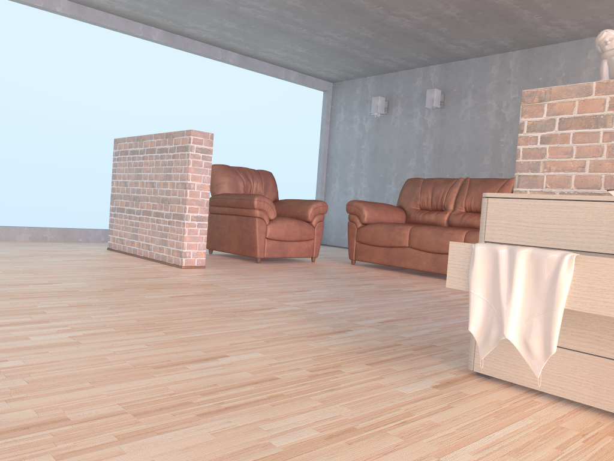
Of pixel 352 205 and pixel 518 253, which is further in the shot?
pixel 352 205

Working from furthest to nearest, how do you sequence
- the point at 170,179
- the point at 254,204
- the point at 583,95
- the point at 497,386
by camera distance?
the point at 254,204, the point at 170,179, the point at 583,95, the point at 497,386

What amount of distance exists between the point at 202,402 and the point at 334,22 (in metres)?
4.91

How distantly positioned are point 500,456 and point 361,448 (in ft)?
1.01

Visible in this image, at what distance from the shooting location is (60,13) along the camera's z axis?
17.8 feet

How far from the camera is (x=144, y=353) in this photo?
1755 millimetres

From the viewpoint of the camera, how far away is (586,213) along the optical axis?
1.52 meters

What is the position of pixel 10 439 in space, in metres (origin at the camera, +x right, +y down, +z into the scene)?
(-0.60, 0.43, 1.08)

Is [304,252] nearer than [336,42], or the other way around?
[304,252]

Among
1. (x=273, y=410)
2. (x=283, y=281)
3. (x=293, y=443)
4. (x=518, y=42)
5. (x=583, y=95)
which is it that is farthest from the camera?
(x=518, y=42)

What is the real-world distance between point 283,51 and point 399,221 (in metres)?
2.71

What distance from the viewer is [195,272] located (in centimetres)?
388

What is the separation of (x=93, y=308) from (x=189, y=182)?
5.85ft

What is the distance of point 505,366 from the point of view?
5.53ft

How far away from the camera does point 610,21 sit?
4958 mm

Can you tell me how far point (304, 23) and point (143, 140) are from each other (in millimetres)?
2212

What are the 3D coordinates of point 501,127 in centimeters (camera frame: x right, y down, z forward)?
(222, -117, 607)

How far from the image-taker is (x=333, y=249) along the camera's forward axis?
7.43 meters

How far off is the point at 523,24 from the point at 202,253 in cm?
379

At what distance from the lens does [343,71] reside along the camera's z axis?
24.1ft

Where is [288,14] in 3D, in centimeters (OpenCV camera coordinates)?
(-18, -218, 538)

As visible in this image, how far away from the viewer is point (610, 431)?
1.37m
